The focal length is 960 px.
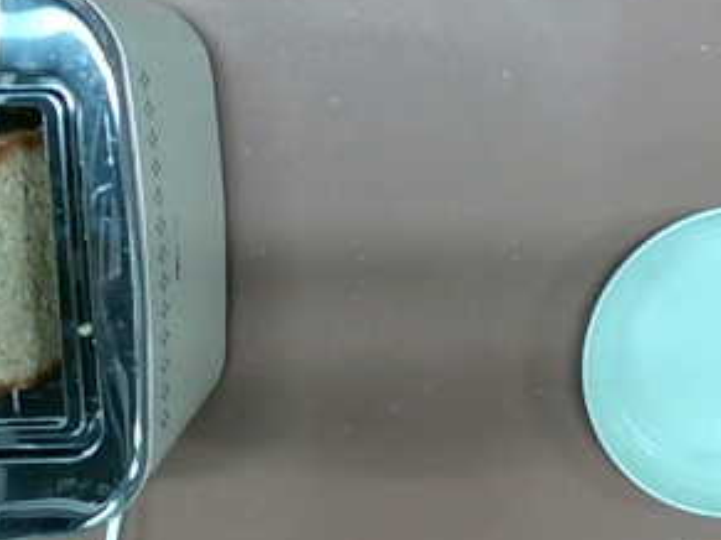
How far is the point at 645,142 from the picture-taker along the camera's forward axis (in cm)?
56.9

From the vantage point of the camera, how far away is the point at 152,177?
438 mm

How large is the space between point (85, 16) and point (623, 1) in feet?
1.03

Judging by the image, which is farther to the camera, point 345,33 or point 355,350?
point 355,350

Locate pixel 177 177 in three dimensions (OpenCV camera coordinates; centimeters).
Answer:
(-8.8, -4.6, 48.0)

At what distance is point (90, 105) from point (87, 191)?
1.43 inches

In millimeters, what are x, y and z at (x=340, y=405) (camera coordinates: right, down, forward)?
(-11, 84, 617)

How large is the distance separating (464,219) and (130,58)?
239mm

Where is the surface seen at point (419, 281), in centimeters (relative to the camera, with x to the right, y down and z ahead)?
(3.8, 0.6, 59.7)

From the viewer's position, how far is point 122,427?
44.1 cm

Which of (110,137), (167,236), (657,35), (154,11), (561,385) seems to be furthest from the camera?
(561,385)

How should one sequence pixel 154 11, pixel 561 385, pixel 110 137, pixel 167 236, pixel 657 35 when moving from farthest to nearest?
pixel 561 385 > pixel 657 35 > pixel 154 11 > pixel 167 236 > pixel 110 137

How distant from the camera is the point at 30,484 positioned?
44.5 centimetres

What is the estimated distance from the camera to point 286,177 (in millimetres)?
591

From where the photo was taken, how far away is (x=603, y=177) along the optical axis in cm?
57.5

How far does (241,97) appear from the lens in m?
0.58

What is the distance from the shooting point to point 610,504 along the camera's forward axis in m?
0.62

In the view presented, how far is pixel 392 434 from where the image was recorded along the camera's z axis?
0.62 meters

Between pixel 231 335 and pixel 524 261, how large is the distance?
0.615ft

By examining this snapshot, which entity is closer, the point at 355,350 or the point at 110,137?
the point at 110,137

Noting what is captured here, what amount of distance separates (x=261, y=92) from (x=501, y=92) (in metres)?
0.14

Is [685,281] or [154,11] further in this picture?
[685,281]

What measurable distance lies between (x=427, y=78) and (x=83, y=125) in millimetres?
230
